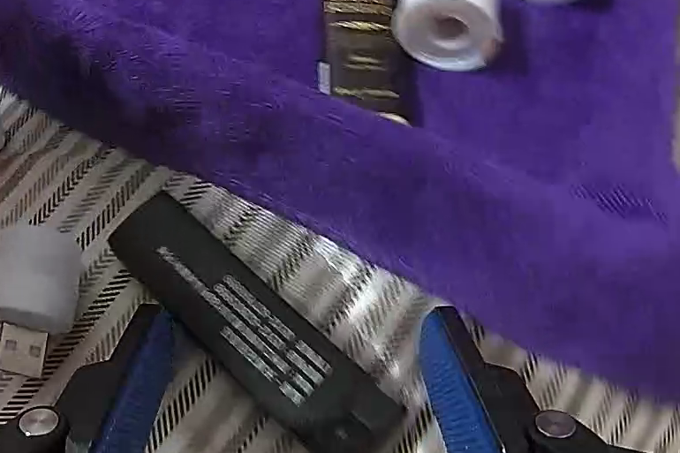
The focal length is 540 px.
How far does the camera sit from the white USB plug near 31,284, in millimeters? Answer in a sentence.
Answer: The camera is 109 mm from the white USB plug near 31,284.
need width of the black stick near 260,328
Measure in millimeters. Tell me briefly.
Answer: The black stick near 260,328: about 20 mm.
